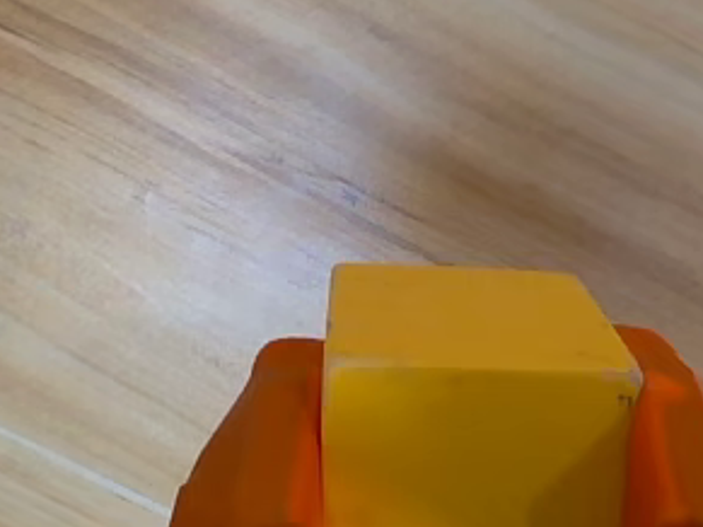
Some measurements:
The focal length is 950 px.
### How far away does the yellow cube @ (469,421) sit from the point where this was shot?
Around 4.7 inches.

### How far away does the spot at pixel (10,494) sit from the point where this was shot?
Around 10.3 inches.

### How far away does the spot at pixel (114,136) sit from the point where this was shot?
Around 9.3 inches.

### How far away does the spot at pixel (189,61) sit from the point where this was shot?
Around 9.0 inches.

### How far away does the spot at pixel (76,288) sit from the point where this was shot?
Around 9.7 inches.

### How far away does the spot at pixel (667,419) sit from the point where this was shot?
Around 4.5 inches.

